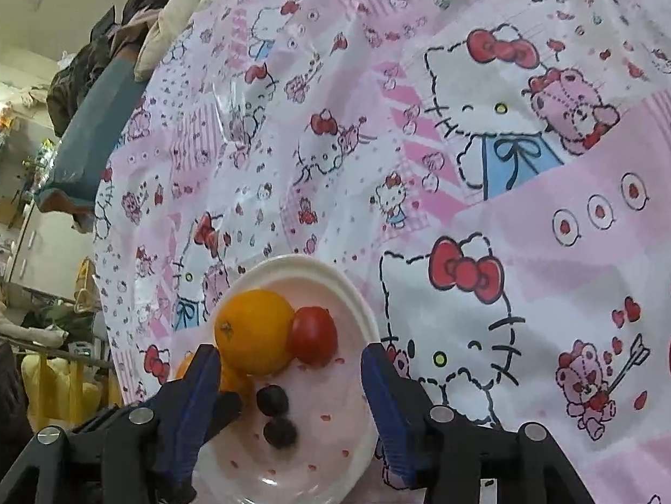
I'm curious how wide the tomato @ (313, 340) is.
3.1 centimeters

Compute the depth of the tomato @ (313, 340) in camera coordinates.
20.7 centimeters

